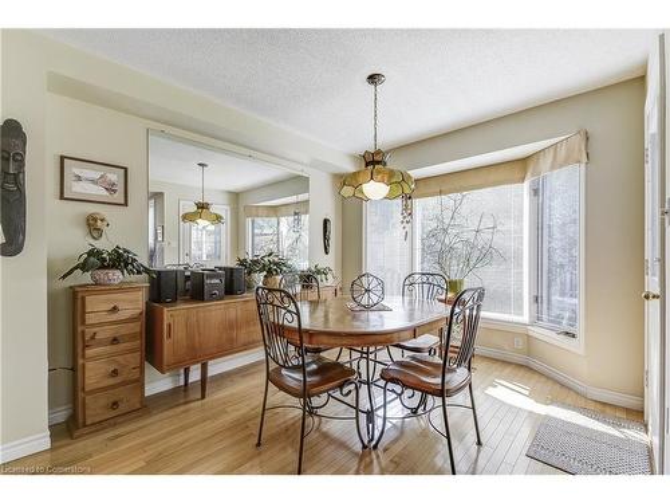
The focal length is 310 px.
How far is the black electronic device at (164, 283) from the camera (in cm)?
247.7
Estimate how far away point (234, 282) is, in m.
2.930
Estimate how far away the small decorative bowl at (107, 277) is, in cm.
208.8
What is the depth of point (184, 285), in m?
2.715
